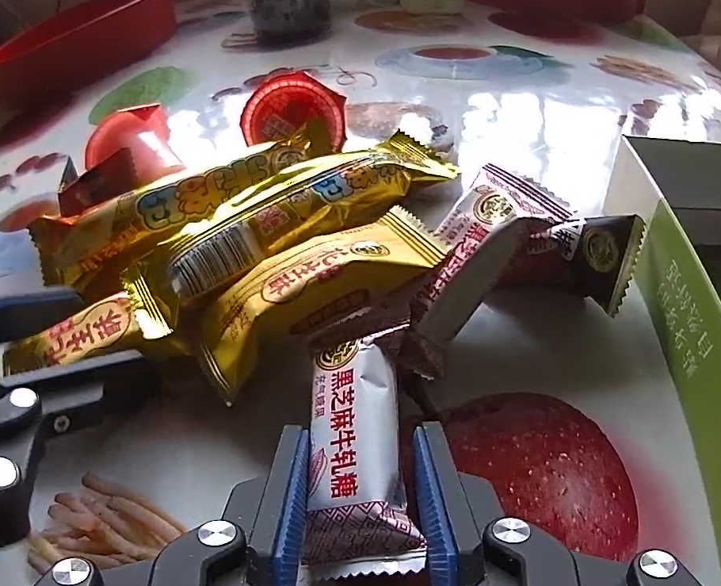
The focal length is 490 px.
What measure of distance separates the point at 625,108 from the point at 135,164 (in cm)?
26.4

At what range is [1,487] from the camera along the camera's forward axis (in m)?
0.070

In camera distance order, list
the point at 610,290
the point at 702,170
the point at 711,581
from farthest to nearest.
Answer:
the point at 702,170
the point at 610,290
the point at 711,581

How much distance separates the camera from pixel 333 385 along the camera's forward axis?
0.401ft

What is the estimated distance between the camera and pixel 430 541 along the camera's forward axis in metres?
0.085

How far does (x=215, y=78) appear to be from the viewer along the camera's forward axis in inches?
12.30

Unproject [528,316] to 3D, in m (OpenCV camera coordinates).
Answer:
(0.055, 0.008, 0.153)

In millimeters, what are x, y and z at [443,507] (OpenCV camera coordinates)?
(16, 41, 85)

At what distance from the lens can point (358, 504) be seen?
0.097 metres

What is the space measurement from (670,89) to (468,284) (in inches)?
10.29

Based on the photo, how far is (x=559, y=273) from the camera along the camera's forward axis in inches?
5.80

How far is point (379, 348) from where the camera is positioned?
0.130 meters

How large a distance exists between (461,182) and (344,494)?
144 mm

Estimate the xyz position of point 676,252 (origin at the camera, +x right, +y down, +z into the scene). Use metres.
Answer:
(0.096, -0.013, 0.126)

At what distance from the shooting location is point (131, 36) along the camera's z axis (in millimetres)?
363

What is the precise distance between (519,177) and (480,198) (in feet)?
0.059

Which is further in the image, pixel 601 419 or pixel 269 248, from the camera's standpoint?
pixel 269 248

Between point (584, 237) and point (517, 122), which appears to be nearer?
point (584, 237)

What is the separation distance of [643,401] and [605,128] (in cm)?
16.4

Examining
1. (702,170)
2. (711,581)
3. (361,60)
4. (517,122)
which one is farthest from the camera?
(361,60)

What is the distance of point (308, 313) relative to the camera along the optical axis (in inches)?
5.37

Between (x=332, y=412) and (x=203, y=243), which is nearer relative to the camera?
(x=332, y=412)

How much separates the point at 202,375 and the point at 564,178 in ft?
0.556
